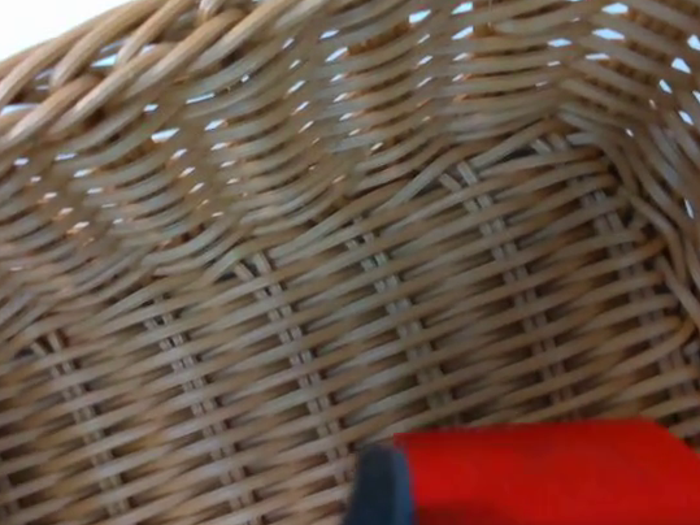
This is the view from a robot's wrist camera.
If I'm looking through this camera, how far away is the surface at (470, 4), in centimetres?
approximately 13.6 cm
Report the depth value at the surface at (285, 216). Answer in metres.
approximately 0.165 m
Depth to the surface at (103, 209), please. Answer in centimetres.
approximately 14.9 cm
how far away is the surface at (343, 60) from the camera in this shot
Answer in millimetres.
approximately 136 mm
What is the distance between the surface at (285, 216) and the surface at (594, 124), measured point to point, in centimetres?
approximately 6.6 cm
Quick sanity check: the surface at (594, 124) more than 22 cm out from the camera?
no
